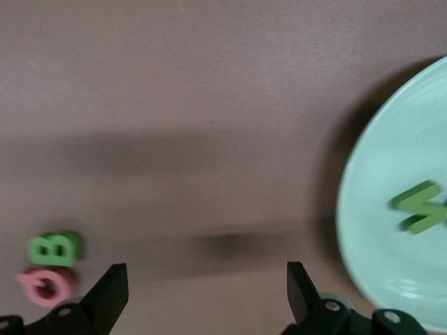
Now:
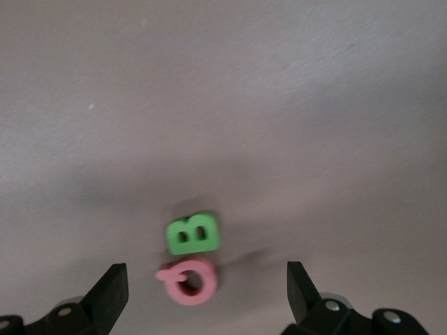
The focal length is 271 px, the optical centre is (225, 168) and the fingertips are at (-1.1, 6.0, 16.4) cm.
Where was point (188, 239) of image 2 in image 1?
[48, 253]
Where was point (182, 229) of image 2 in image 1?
[43, 244]
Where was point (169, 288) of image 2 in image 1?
[26, 289]
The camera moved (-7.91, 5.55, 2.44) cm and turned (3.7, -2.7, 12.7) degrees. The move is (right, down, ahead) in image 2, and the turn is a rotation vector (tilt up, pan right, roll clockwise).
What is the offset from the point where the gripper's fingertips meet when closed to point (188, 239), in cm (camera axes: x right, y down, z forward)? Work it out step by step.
In image 1: (48, 253)
Lens distortion: small
Without the rotation = (48, 253) rotated by (-3.7, 2.7, -12.7) degrees = (86, 306)
Shift in x = 86 - 188 = -102 px
Pixels from centre = 86 - 225 = -139 px
Depth = (focal length · move right - pixels from centre · move ahead) / shift = (271 · (-7.91) - (-139) · 2.44) / (-102) = (-2143.61 - (-339.16)) / (-102) = -1804.45 / (-102) = 17.7 cm
Right of the camera = (x - centre x) · depth / focal length = (188 - 225) · 17.7 / 271 = -2.4 cm
Down from the camera = (y - centre y) · depth / focal length = (239 - 168) · 17.7 / 271 = 4.6 cm
From the fingertips = (right, down, depth) - fingertips = (-2.4, 4.6, 17.7) - (-1.1, 6.0, 16.4) = (-1.3, -1.4, 1.3) cm
Between the fingers? maybe
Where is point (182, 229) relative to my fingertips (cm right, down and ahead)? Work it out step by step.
In image 1: (43, 244)
Lens distortion: small
Without the rotation = (43, 244) rotated by (-3.7, 2.7, -12.7) degrees = (79, 298)
Shift in x = 79 - 182 = -103 px
Pixels from centre = 79 - 225 = -146 px
Depth = (focal length · move right - pixels from centre · move ahead) / shift = (271 · (-7.91) - (-146) · 2.44) / (-103) = (-2143.61 - (-356.24)) / (-103) = -1787.37 / (-103) = 17.4 cm
Right of the camera = (x - centre x) · depth / focal length = (182 - 225) · 17.4 / 271 = -2.8 cm
Down from the camera = (y - centre y) · depth / focal length = (229 - 168) · 17.4 / 271 = 3.9 cm
From the fingertips = (right, down, depth) - fingertips = (-2.8, 3.9, 17.4) - (-1.1, 6.0, 16.4) = (-1.7, -2.1, 1.0) cm
Between the fingers? no
